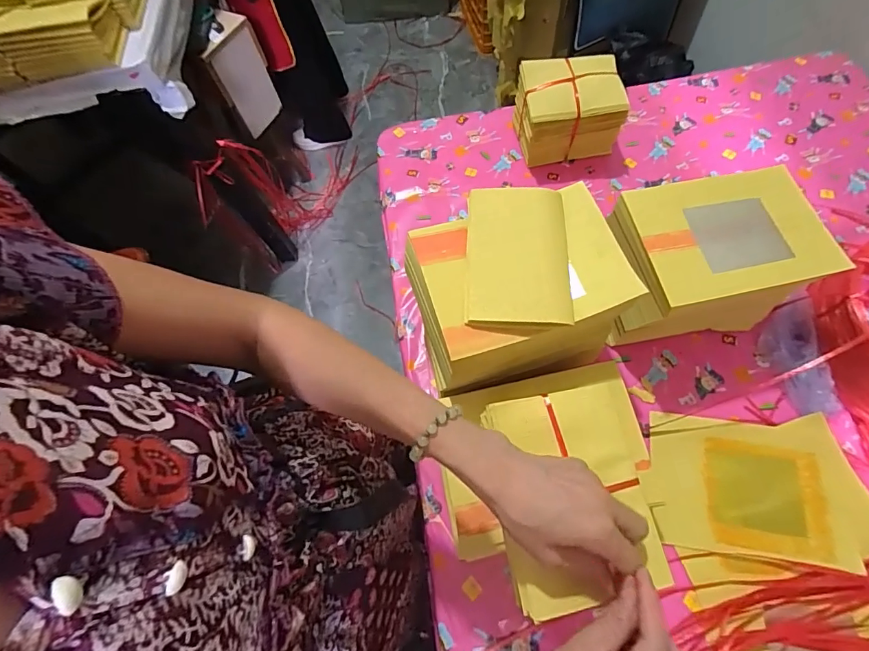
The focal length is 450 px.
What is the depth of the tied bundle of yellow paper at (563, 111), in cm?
80.0
